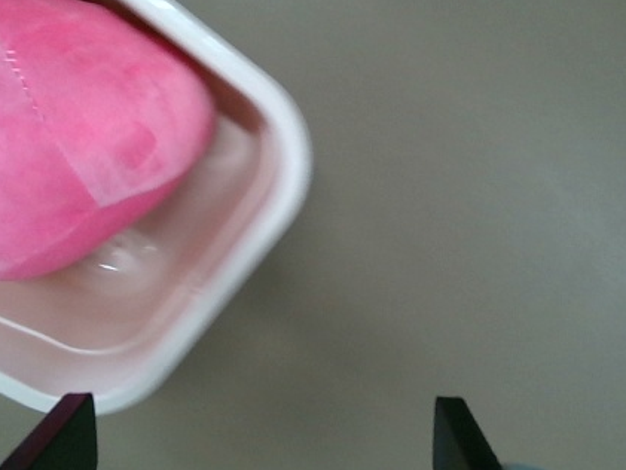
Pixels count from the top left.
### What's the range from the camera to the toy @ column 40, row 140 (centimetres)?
28.8 centimetres

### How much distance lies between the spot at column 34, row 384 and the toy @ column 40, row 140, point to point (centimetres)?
17.0 centimetres

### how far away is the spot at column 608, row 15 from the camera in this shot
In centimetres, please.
45.6 centimetres

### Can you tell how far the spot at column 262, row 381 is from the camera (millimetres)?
524 millimetres

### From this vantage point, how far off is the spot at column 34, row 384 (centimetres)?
37.1 centimetres

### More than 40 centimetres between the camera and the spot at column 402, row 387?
Yes

